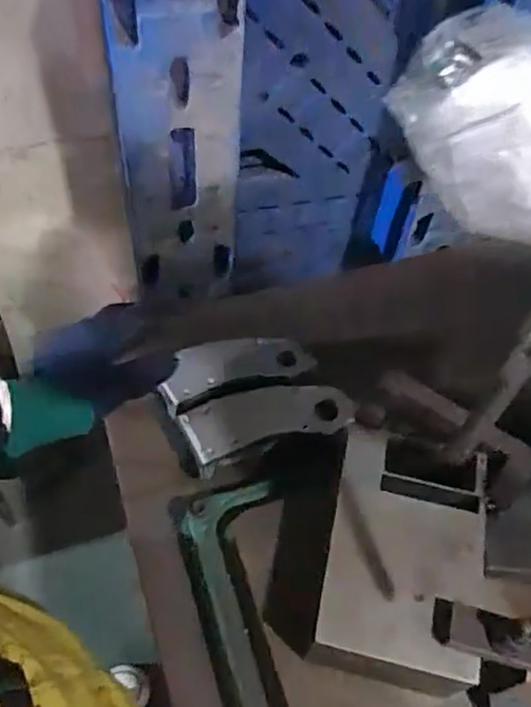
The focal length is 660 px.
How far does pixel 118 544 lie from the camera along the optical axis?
4.407ft

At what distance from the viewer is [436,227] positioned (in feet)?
3.436

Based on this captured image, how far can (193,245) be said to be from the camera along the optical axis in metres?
0.949

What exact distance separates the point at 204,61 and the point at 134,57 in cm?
7.6

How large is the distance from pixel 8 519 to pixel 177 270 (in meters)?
0.674

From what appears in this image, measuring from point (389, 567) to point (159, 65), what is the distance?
563 mm

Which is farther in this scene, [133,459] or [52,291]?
[52,291]

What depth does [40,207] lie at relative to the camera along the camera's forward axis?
999mm

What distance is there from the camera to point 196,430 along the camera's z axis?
667 mm

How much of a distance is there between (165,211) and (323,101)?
27.8cm

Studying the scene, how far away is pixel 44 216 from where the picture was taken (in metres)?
1.016

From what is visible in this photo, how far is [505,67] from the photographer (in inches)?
4.41

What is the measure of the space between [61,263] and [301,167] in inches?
16.81

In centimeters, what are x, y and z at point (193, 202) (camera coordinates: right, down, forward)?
(-9.7, -20.0, 87.3)

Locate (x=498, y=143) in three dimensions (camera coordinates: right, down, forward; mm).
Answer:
(41, -37, 120)

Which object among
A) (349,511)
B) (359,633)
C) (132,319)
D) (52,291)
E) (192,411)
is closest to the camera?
(359,633)

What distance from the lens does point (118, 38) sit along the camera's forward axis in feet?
2.315

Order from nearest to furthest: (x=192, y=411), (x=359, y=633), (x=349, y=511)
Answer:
1. (x=359, y=633)
2. (x=349, y=511)
3. (x=192, y=411)

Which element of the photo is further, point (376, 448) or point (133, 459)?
point (133, 459)

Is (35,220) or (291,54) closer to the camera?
(291,54)

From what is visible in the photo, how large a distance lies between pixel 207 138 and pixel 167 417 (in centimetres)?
34.2

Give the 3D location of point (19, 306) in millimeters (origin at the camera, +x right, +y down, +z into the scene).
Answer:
(-451, -86, 1178)

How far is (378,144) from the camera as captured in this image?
1062mm
